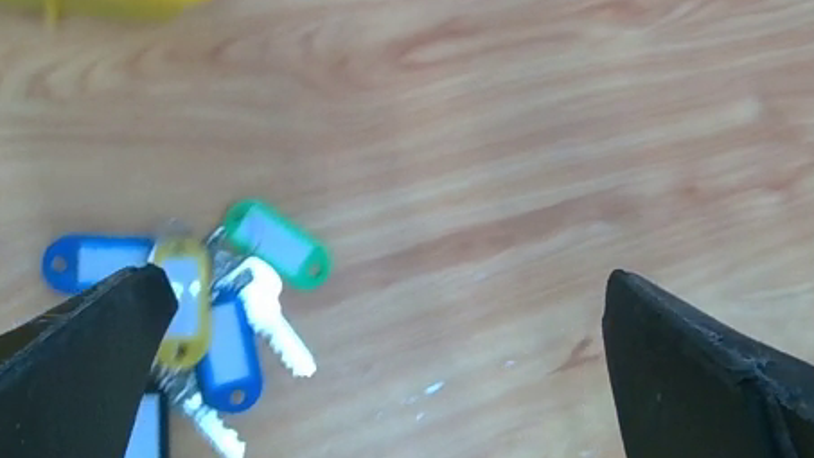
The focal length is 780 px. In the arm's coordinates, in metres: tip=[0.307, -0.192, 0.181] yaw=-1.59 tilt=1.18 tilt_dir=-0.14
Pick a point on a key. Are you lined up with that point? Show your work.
Key: at (256, 277)
Going straight down, the gripper lands at: (247, 348)
Error right in the picture ≈ 0.002 m
Error up in the picture ≈ 0.028 m
Picture right, in the arm's axes = (cos(yaw), sin(yaw)) = (cos(-1.59), sin(-1.59)) = (-0.019, -1.000)
Picture up, in the arm's axes = (-sin(yaw), cos(yaw)) = (1.000, -0.019)
Move = error right × picture right + error up × picture up = 0.002 × (-0.019, -1.000) + 0.028 × (1.000, -0.019) = (0.028, -0.003) m
Target = tip + move = (0.307, -0.192) + (0.028, -0.003) = (0.335, -0.195) m
Length of the move = √(0.028² + (-0.003)²) = 0.028 m
Lined up (within 0.02 m)? 0.028 ≥ 0.02, so no
